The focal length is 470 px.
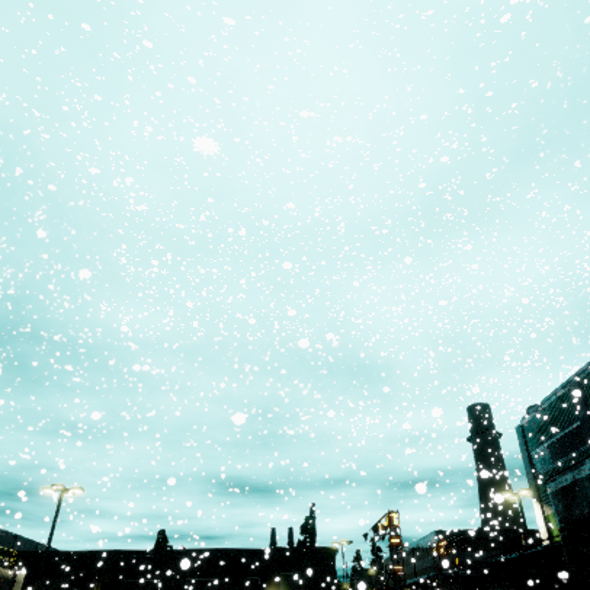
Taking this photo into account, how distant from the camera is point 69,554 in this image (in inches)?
2284

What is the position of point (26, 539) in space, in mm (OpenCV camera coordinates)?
(-42479, 40132, 75045)

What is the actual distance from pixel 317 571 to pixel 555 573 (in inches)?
1755

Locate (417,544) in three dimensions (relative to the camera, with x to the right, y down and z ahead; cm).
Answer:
(1669, 3378, 5746)

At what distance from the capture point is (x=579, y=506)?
597cm

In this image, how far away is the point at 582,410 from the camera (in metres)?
27.5

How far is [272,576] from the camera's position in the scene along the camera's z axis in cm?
5759

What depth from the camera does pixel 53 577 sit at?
5729 centimetres

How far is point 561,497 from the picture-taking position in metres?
6.40

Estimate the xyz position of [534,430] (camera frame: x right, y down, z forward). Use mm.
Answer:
(18469, 10637, 33000)

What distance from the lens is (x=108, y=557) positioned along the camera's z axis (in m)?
58.5

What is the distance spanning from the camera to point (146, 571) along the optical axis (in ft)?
189

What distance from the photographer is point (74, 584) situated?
56.8 m
